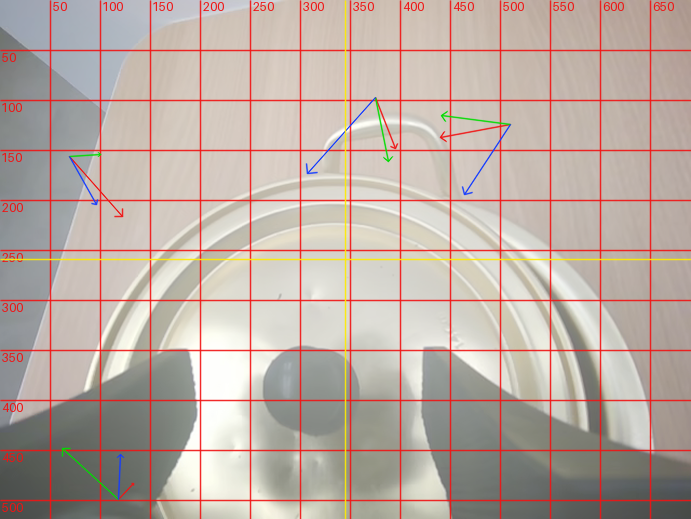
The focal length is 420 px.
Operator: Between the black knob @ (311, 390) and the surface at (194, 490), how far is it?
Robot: Around 62 millimetres.
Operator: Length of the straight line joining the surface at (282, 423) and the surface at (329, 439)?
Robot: Around 22 millimetres.
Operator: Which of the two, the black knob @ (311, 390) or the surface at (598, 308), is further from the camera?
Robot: The surface at (598, 308).
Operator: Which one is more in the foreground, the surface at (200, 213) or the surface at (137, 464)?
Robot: The surface at (137, 464).
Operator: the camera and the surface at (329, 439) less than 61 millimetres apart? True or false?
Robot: False.
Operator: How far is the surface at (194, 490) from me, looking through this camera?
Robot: Around 134 millimetres.
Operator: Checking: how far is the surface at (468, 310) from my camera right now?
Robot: Around 143 millimetres.
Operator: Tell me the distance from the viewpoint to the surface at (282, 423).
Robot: Around 114 millimetres.
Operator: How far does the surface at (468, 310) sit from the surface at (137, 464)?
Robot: Around 104 millimetres.
